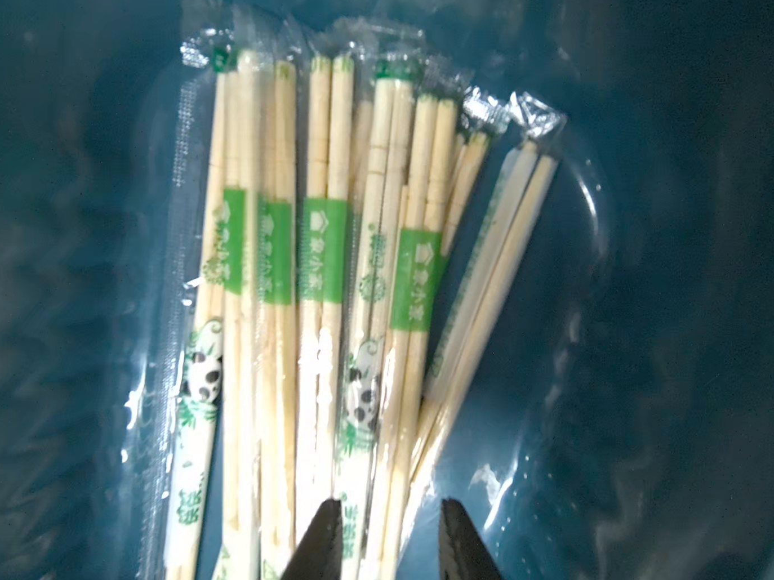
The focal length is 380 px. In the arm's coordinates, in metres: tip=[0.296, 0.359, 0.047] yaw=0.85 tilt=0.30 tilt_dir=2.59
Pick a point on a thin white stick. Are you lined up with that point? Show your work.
Thin white stick: pixel (446, 410)
Going straight down, the gripper lands at: (395, 459)
Gap right in the image: about 0.016 m
Gap up in the image: about 0.012 m
Image right, in the arm's axes = (cos(yaw), sin(yaw)) = (cos(0.85), sin(0.85)) = (0.660, 0.751)
Image up, in the arm's axes = (-sin(yaw), cos(yaw)) = (-0.751, 0.660)
Move = gap right * image right + gap up * image up = 0.016 * (0.660, 0.751) + 0.012 * (-0.751, 0.660) = (0.002, 0.020) m
New position = tip + move = (0.296, 0.359) + (0.002, 0.020) = (0.298, 0.379) m
Distance to move = sqrt(0.002^2 + 0.020^2) = 0.02010 m
Lined up (within 0.02 m)? 0.02010 >= 0.02, so no
